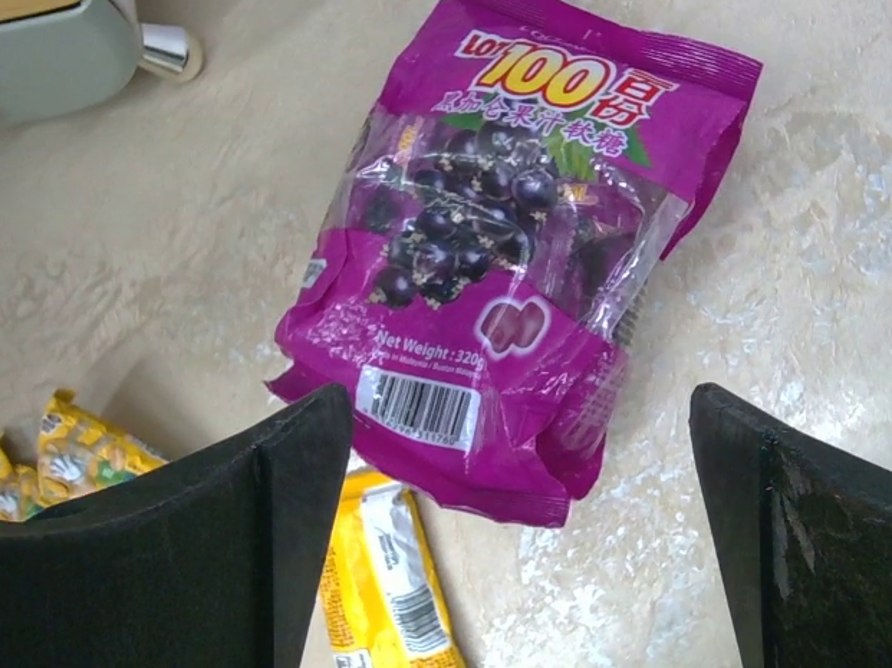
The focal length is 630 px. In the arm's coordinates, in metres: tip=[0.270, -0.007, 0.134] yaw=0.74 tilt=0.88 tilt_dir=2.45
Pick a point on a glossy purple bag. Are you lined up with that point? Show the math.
Glossy purple bag: pixel (510, 252)
Going straight down, the gripper lands at: (548, 377)
Gap right in the image ≈ -0.014 m
Gap up in the image ≈ 0.041 m
Image right, in the arm's axes = (cos(yaw), sin(yaw)) = (cos(0.74), sin(0.74)) = (0.738, 0.674)
Image up, in the arm's axes = (-sin(yaw), cos(yaw)) = (-0.674, 0.738)
Move = gap right × image right + gap up × image up = -0.014 × (0.738, 0.674) + 0.041 × (-0.674, 0.738) = (-0.038, 0.021) m
Target = tip + move = (0.270, -0.007) + (-0.038, 0.021) = (0.232, 0.014) m
Distance to move = √((-0.038)² + 0.021²) = 0.043 m
Lined up (within 0.02 m)? 0.043 ≥ 0.02, so no
